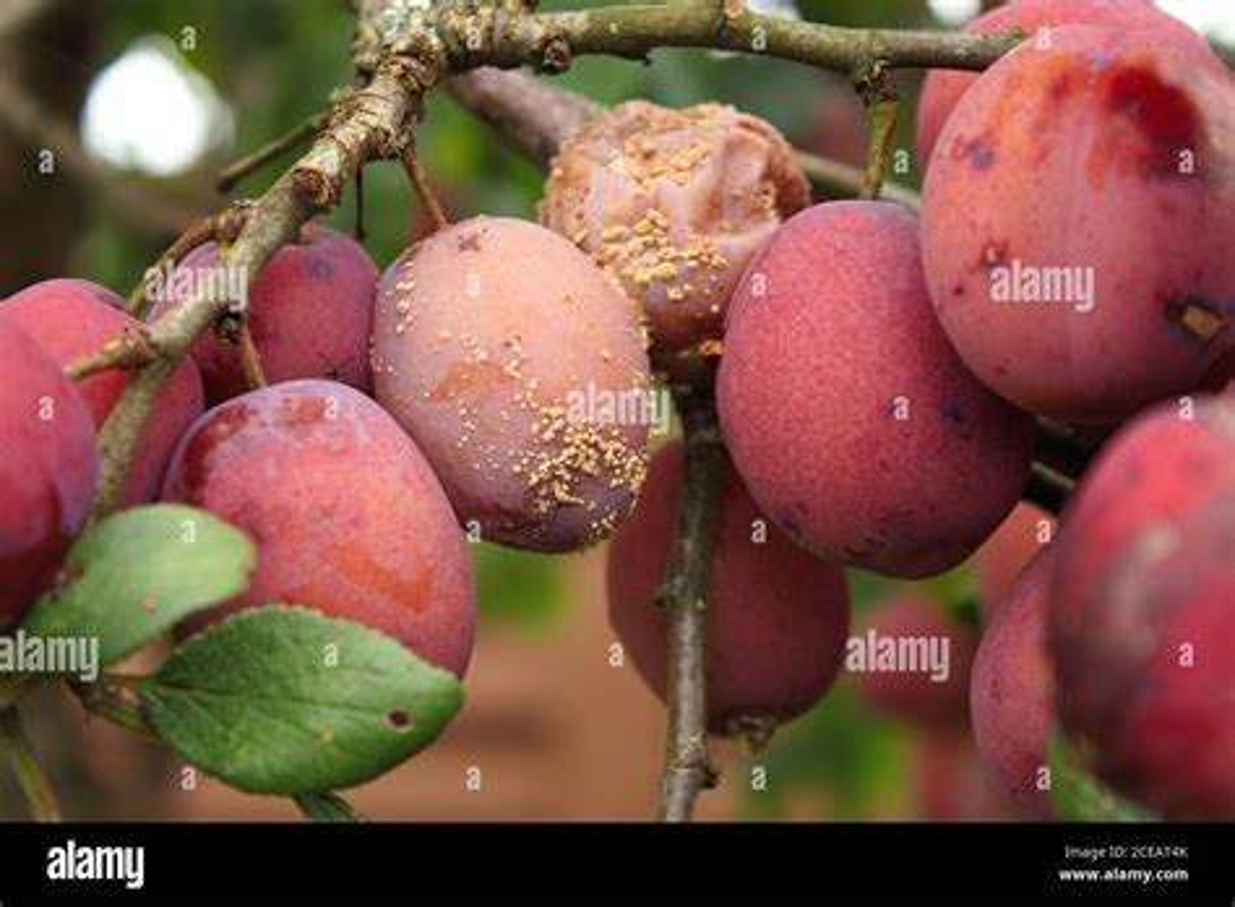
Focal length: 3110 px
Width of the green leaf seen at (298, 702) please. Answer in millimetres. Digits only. 23
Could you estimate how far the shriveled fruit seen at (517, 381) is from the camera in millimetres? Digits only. 421
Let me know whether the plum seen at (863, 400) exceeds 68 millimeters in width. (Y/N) N
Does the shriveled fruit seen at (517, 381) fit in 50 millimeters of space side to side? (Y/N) Y
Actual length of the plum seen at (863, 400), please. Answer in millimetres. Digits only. 52
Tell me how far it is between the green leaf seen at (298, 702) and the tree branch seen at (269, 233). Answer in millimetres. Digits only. 66
